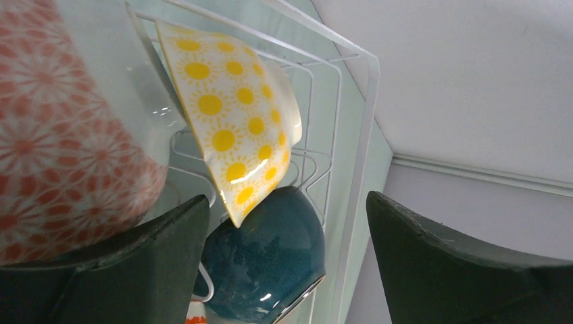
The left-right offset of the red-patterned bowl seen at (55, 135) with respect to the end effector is 50 millimeters to the left.
